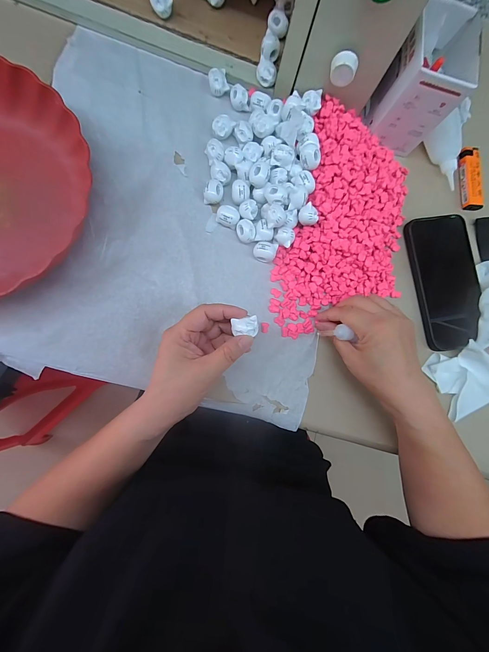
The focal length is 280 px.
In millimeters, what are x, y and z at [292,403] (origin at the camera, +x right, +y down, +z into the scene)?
(54, 86, 311)

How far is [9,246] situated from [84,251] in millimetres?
76

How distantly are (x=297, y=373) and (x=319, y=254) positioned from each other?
13.6cm

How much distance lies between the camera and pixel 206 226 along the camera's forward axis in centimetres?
32.3

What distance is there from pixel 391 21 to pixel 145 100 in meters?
0.26

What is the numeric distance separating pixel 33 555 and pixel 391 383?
13.12 inches

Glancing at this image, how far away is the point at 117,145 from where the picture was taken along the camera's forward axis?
319 millimetres

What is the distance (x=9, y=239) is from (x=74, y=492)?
0.27 metres

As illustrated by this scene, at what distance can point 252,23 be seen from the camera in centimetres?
33.8

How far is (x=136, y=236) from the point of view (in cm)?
30.9

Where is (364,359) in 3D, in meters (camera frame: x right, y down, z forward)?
(0.116, 0.032, 0.272)

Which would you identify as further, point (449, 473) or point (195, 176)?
point (195, 176)

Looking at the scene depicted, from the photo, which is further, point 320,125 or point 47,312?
point 320,125

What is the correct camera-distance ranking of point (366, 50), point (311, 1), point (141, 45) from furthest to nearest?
point (141, 45) → point (366, 50) → point (311, 1)

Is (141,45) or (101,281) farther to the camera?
(141,45)

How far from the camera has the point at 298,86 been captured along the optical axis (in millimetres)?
324

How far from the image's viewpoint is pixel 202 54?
33.6 centimetres

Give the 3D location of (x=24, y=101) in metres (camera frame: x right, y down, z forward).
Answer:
(-0.228, -0.233, 0.291)

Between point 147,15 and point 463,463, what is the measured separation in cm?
59.1

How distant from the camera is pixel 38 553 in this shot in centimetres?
22.7

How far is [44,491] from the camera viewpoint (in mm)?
259

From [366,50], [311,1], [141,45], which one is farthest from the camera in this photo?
[141,45]

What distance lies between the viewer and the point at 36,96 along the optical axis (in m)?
0.28
